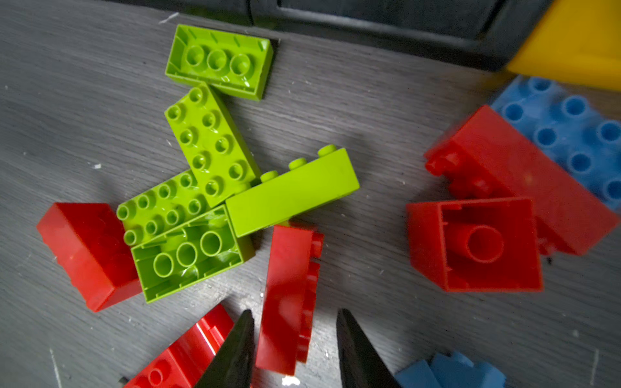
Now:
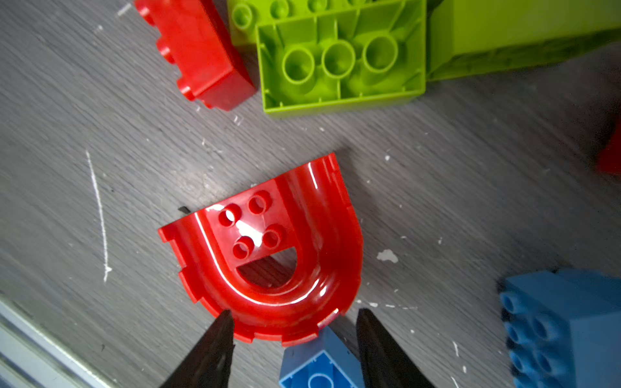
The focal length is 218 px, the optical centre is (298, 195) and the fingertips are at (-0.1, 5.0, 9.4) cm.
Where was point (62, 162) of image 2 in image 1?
[33, 362]
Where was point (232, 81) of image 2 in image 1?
[117, 295]
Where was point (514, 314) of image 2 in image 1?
out of view
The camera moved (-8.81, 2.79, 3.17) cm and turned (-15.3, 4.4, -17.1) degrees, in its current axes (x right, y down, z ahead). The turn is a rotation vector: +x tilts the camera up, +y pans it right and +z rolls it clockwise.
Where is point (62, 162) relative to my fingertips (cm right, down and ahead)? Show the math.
Same point in image 1: (33, 362)
Lens distortion: small
Corrected for the turn = (33, 362) rotated by (15.3, -4.4, 17.1) degrees = (-8, 215)
Shift in x = -8 − 62 = -70 px
Pixels from centre = -8 − 298 = -306 px
Depth = (focal length × move right − pixels from centre × move ahead) ÷ shift = (218 × (-8.81) − (-306) × 3.17) ÷ (-70) = (-1920.58 − (-970.02)) ÷ (-70) = -950.56 ÷ (-70) = 13.6 cm
Right of the camera = (x − centre x) × depth ÷ focal length = (62 − 298) × 13.6 ÷ 218 = -14.7 cm
Down from the camera = (y − centre y) × depth ÷ focal length = (162 − 195) × 13.6 ÷ 218 = -2.1 cm
Offset = (right, down, depth) − fingertips = (-14.7, -2.1, 13.6) − (-0.1, 5.0, 9.4) = (-14.6, -7.1, 4.2) cm
Between the fingers? no
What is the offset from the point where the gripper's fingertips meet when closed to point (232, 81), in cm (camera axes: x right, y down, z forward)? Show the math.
Same point in image 1: (117, 295)
Lens distortion: small
Corrected for the turn = (117, 295) rotated by (15.3, -4.4, 17.1) degrees = (84, 177)
Shift in x = 84 − 232 = -148 px
Pixels from centre = 84 − 298 = -214 px
Depth = (focal length × move right − pixels from centre × move ahead) ÷ shift = (218 × (-8.81) − (-214) × 3.17) ÷ (-148) = (-1920.58 − (-678.38)) ÷ (-148) = -1242.2 ÷ (-148) = 8.4 cm
Right of the camera ≈ -2.5 cm
Down from the camera ≈ -4.1 cm
Offset = (right, down, depth) − fingertips = (-2.5, -4.1, 8.4) − (-0.1, 5.0, 9.4) = (-2.4, -9.1, -1.0) cm
Between the fingers? no
